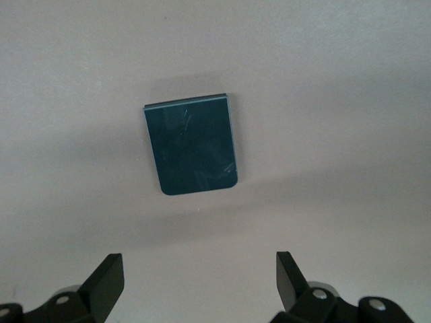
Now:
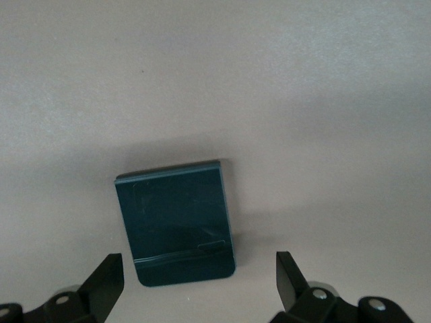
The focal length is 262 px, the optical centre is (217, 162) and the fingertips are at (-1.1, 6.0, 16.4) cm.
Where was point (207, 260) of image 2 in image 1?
[215, 173]
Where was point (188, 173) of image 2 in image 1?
[201, 102]
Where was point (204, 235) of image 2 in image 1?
[213, 154]
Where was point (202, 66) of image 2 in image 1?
[214, 15]
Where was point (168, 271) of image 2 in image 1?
[184, 182]
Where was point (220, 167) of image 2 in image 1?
[228, 98]
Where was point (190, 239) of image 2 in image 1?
[202, 157]
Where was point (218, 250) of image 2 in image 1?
[224, 166]
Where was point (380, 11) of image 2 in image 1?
out of view
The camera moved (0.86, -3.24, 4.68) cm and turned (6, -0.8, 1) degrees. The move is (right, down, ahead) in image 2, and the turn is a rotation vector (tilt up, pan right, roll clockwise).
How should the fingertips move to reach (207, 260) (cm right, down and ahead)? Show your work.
In image 1: (215, 173)
Lens distortion: small
Without the rotation = (215, 173) rotated by (-6, 0.8, -1) degrees = (219, 201)
Shift in y = 201 - 260 = -59 px
Pixels from centre = 201 - 162 = 39 px
Depth = (focal length × move down - pixels from centre × move ahead) / shift = (262 × (-3.24) - 39 × 4.68) / (-59) = (-848.88 - 182.52) / (-59) = -1031.4 / (-59) = 17.5 cm
Right of the camera = (x - centre x) × depth / focal length = (207 - 217) × 17.5 / 262 = -0.7 cm
Down from the camera = (y - centre y) × depth / focal length = (260 - 162) × 17.5 / 262 = 6.5 cm
Offset = (right, down, depth) - fingertips = (-0.7, 6.5, 17.5) - (-1.1, 6.0, 16.4) = (0.4, 0.5, 1.1) cm
If I closed now, would that point be between the fingertips? maybe
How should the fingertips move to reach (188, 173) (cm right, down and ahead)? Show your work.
In image 1: (201, 102)
Lens distortion: small
Without the rotation = (201, 102) rotated by (-6, 0.8, -1) degrees = (204, 131)
Shift in y = 131 - 173 = -42 px
Pixels from centre = 131 - 162 = -31 px
Depth = (focal length × move down - pixels from centre × move ahead) / shift = (262 × (-3.24) - (-31) × 4.68) / (-42) = (-848.88 - (-145.08)) / (-42) = -703.8 / (-42) = 16.8 cm
Right of the camera = (x - centre x) × depth / focal length = (188 - 217) × 16.8 / 262 = -1.9 cm
Down from the camera = (y - centre y) × depth / focal length = (173 - 162) × 16.8 / 262 = 0.7 cm
Offset = (right, down, depth) - fingertips = (-1.9, 0.7, 16.8) - (-1.1, 6.0, 16.4) = (-0.8, -5.3, 0.4) cm
If I closed now, would that point be between the fingertips? no
